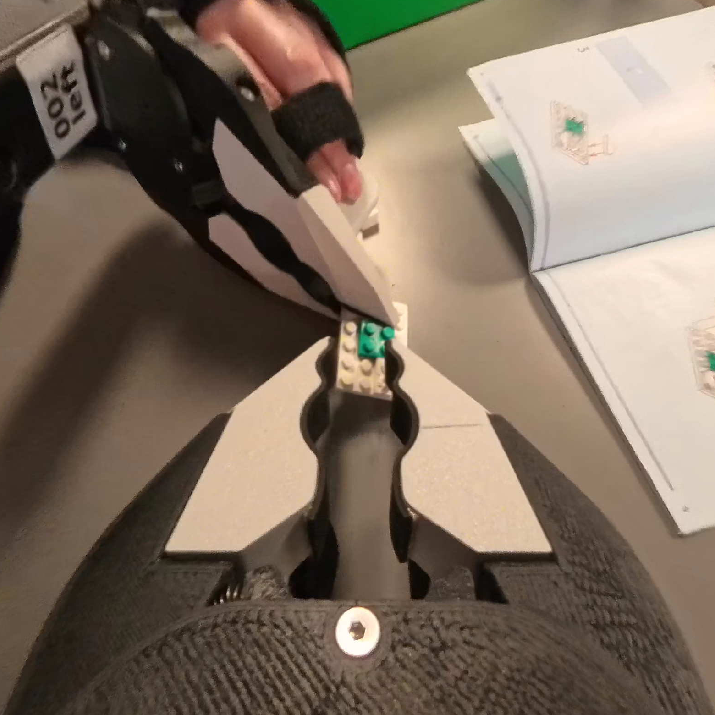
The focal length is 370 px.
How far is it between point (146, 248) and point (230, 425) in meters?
0.170

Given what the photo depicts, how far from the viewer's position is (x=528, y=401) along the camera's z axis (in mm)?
161

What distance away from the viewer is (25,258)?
0.216m

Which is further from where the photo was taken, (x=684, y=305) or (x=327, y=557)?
(x=684, y=305)

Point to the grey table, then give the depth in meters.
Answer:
(64, 316), 0.196 meters

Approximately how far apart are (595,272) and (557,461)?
100 millimetres

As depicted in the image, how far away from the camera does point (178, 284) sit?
20.1 centimetres

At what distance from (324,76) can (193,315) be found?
12.2 centimetres

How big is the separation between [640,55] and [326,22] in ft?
0.543

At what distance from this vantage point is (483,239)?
204mm

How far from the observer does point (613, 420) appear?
155 mm

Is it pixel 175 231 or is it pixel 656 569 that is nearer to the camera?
pixel 656 569

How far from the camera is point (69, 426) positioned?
0.550 feet

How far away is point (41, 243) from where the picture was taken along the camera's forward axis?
22.1 cm

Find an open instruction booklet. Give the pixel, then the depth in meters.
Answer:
(635, 268), 0.186 meters

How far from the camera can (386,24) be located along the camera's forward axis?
291mm

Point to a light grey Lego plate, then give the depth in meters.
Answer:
(350, 366), 0.151 meters

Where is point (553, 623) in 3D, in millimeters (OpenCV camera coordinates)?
(29, 39, 52)

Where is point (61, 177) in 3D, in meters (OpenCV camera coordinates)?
(-0.190, -0.115, 0.246)

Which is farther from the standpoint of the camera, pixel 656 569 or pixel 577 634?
pixel 656 569
